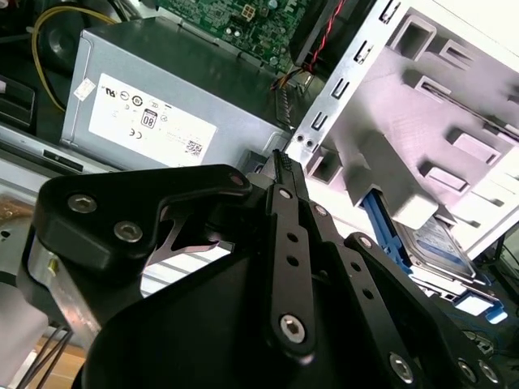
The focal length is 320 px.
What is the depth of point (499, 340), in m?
1.839
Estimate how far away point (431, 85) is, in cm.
31.4
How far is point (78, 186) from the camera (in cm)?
7.9
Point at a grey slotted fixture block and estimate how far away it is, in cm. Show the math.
Location: (415, 36)
Opposite edges: (403, 54), (424, 20)
Size in pixels = √((424 − 403)² + (54 − 20)²) = 40 px
Actual size ≈ 3.5 cm
Distance = focal length × actual size / size in pixels = 320 × 3.5 / 40 = 28.0 cm
